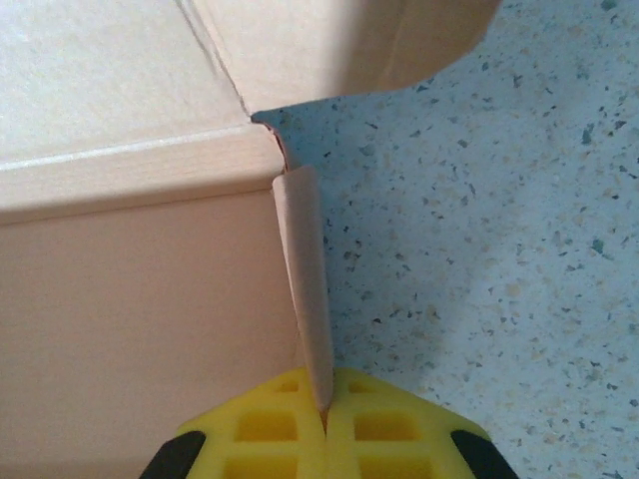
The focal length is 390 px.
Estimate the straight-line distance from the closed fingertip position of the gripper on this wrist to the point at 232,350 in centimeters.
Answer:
3.6

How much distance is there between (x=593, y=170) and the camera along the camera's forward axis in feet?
0.365

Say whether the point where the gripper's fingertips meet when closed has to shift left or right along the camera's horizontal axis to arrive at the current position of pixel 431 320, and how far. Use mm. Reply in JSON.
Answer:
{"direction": "right", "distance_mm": 32}

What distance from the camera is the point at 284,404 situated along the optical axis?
0.073m

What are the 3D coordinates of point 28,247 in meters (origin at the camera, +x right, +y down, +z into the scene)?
(-0.089, 0.001, 0.118)

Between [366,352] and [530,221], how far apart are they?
0.062m

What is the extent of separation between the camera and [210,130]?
114 millimetres

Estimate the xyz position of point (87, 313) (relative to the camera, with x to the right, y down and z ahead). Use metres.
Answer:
(-0.071, 0.021, 0.118)

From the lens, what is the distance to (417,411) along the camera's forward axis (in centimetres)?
6.9

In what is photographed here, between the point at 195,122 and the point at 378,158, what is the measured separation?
0.181 ft

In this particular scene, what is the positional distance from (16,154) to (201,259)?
0.064m

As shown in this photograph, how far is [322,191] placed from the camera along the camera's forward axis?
117 millimetres

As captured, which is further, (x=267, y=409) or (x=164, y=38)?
(x=164, y=38)

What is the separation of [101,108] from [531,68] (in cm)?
12.6

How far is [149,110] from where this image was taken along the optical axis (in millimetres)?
115

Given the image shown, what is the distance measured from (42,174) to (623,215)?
0.559ft

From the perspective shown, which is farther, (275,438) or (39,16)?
(39,16)

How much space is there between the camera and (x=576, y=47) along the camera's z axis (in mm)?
110

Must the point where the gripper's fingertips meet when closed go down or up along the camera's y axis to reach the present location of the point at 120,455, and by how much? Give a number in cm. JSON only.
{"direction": "down", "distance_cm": 3.2}

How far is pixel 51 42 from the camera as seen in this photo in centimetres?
11.6

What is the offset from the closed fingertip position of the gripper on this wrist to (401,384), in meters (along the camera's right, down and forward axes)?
(0.023, 0.008, 0.025)

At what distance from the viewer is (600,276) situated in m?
0.113

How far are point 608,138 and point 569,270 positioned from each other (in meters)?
0.039

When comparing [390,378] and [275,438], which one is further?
[390,378]

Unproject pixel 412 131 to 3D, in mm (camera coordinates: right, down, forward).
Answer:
(27, -33, 114)
